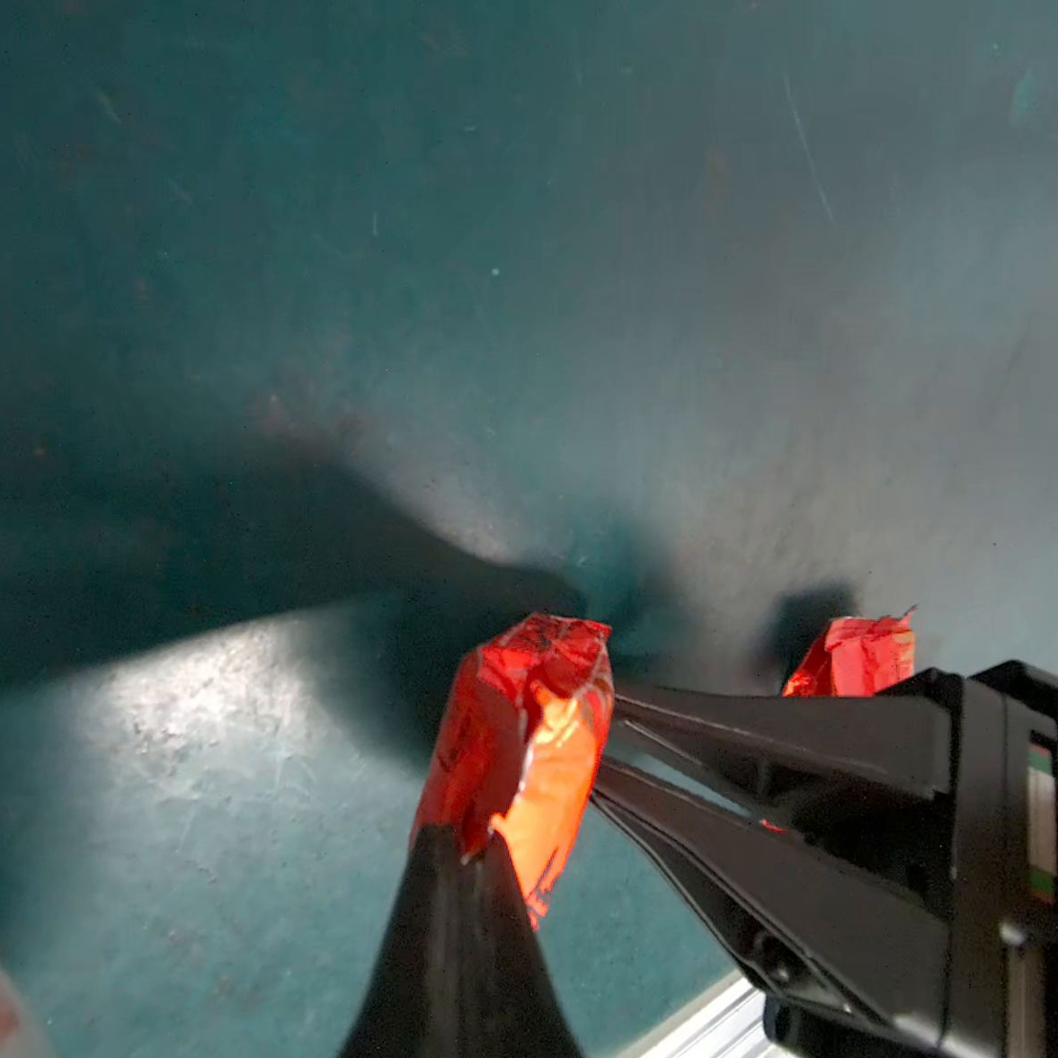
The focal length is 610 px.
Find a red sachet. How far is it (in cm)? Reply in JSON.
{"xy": [522, 735], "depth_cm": 9.2}
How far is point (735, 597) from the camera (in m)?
0.194
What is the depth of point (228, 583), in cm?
11.4
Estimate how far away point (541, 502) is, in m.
0.144
